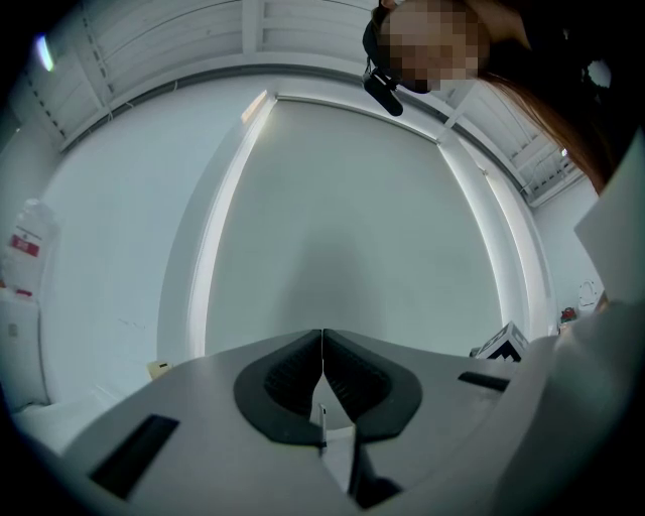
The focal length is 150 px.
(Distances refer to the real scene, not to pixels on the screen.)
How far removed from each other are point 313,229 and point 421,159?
1.079 meters

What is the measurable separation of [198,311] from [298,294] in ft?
1.025

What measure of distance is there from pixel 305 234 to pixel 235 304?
325 millimetres

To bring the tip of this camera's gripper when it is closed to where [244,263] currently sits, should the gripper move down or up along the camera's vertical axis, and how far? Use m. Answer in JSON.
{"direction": "up", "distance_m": 0.033}

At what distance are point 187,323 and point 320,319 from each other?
15.44 inches

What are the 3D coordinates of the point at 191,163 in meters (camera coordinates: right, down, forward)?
(-0.421, -0.303, 0.356)

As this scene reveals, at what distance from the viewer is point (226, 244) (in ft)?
1.522

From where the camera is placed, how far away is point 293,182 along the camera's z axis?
59.7 centimetres

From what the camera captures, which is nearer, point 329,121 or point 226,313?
point 226,313

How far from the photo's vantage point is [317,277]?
48.5 centimetres

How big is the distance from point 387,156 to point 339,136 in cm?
32.6

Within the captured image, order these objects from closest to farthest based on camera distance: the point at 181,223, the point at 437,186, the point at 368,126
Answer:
the point at 181,223 → the point at 437,186 → the point at 368,126

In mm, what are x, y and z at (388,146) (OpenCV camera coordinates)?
(458, -764, 864)

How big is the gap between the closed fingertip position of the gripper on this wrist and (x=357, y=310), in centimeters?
39.5

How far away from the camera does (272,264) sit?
472 millimetres

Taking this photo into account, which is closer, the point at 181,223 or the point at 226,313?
the point at 181,223

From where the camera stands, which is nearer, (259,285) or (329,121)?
(259,285)

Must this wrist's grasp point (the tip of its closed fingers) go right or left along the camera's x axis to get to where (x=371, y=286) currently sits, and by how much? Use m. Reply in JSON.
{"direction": "right", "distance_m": 0.163}

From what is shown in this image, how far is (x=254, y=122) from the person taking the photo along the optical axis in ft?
2.098

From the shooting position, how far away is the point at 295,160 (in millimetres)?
646

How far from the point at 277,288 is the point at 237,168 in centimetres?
53.8

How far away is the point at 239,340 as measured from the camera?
382mm

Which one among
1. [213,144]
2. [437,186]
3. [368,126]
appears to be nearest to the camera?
[213,144]

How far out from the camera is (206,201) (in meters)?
0.398

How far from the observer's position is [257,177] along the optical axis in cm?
57.5

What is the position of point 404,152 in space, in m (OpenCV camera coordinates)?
(0.593, -0.752, 0.887)

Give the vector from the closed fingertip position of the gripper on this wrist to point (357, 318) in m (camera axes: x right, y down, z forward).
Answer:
(0.105, 0.145, 0.351)
